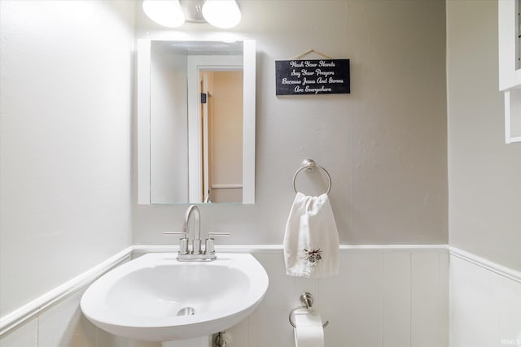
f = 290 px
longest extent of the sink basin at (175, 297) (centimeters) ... 61.8
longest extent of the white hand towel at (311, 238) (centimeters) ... 29.6
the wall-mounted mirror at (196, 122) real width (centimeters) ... 46.3
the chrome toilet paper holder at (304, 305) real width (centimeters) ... 14.0
